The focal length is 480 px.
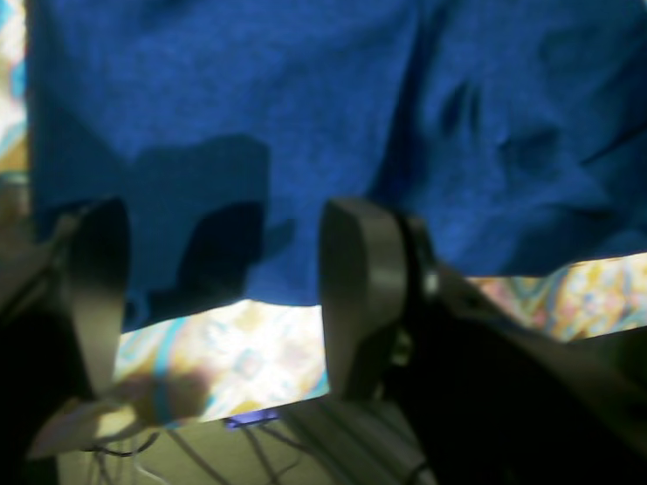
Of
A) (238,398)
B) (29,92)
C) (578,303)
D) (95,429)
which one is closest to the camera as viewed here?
(29,92)

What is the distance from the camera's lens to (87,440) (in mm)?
172

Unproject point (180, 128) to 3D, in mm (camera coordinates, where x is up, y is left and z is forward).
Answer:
(36, 46, 146)

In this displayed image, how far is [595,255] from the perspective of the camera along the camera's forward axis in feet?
1.07

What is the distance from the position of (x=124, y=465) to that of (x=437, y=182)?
109.1cm

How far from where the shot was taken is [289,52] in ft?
0.52

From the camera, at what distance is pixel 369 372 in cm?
9.4

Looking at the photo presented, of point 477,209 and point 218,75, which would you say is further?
point 477,209

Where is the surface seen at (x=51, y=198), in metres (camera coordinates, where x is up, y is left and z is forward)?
(0.014, 0.083, 0.133)

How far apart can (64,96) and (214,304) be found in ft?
0.30

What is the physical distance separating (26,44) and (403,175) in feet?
0.47

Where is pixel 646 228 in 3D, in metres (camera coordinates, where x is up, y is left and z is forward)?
(0.008, -0.204, 0.345)

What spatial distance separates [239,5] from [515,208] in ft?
0.52

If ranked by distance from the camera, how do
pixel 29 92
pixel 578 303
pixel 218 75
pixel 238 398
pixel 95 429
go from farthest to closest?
1. pixel 578 303
2. pixel 238 398
3. pixel 95 429
4. pixel 218 75
5. pixel 29 92

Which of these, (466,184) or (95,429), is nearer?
(95,429)

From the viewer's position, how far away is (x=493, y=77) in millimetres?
214

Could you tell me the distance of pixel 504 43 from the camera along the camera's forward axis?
21.7 centimetres

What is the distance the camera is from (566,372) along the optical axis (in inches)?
2.64

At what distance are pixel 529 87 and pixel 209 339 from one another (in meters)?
0.18

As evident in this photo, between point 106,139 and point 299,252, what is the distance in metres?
0.08

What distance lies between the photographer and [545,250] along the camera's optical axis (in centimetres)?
27.6

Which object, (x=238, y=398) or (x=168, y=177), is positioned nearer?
(x=168, y=177)

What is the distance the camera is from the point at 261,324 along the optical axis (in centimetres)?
20.6
